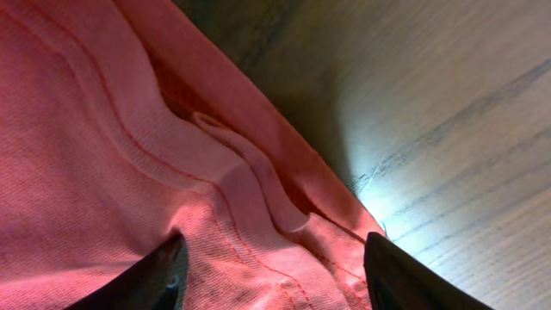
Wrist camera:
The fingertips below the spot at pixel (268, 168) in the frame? Yes
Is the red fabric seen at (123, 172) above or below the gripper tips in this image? Above
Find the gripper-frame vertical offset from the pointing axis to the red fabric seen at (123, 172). Up by 3.3 cm
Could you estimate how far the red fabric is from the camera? 7.9 cm
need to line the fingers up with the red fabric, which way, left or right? Left
